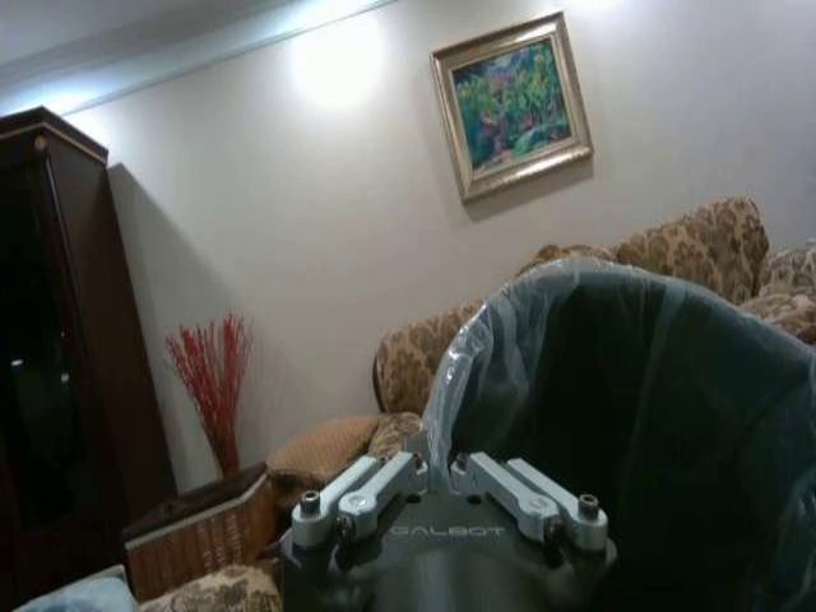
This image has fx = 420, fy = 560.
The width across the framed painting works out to 3 feet.
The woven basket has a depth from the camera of 5 feet.
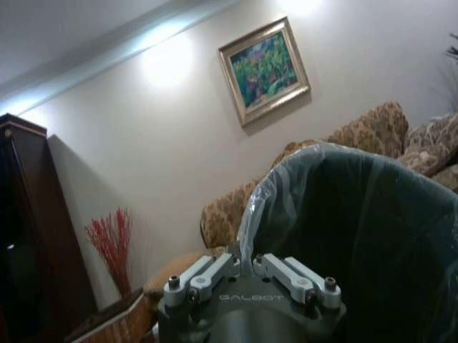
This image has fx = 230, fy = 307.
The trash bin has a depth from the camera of 1 foot.
